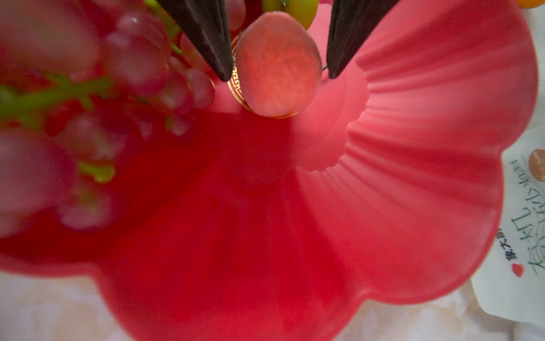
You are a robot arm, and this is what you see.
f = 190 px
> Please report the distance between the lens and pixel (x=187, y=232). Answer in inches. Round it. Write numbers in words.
three inches
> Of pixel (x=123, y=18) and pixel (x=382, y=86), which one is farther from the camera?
pixel (x=382, y=86)
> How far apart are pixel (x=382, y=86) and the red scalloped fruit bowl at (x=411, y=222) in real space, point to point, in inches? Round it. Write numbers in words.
four inches
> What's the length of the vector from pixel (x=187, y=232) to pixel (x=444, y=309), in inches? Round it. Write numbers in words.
seven inches
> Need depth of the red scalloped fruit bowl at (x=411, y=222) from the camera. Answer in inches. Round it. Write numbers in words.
three inches
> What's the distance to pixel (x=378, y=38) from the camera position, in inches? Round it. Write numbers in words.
five inches
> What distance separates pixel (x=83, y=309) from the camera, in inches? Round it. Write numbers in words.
four inches
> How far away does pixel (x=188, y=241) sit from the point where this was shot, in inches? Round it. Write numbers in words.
three inches
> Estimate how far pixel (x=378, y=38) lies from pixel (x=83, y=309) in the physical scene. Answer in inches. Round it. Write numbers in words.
nine inches
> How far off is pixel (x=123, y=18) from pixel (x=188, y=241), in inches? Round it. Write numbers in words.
three inches
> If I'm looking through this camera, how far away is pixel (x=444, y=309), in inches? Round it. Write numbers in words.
five inches
